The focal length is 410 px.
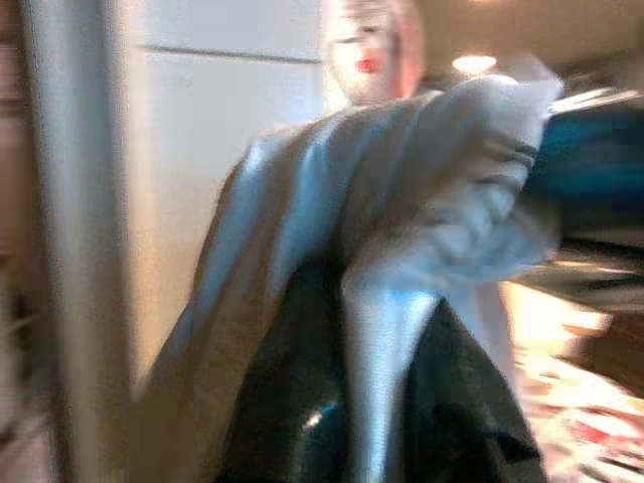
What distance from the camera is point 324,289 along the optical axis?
7.5 cm

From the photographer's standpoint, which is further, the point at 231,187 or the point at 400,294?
the point at 231,187

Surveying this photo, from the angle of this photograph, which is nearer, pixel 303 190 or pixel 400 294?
pixel 400 294

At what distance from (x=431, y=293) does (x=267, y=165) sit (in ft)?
0.178

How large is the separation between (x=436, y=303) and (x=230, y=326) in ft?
0.164

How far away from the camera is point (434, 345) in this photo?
6.1cm

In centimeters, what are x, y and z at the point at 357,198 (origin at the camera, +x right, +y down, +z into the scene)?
(0.7, -0.9, 8.9)

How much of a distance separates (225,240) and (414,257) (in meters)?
0.054

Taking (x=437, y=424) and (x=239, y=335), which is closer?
(x=437, y=424)

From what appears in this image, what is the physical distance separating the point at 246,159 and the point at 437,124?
48 mm

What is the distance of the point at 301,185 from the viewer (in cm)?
9.1

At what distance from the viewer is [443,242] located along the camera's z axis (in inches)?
2.54

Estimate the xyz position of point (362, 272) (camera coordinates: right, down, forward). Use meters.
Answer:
(0.006, 0.005, 0.063)

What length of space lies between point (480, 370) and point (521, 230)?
0.099 feet

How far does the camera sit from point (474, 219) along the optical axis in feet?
0.216

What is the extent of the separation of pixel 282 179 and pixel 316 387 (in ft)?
0.180

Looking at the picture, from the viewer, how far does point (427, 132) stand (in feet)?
0.266

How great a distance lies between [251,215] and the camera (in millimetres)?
100

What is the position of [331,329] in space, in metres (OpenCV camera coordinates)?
(0.001, 0.014, 0.063)

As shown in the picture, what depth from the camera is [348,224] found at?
89 millimetres

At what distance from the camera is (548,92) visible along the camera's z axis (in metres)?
0.073
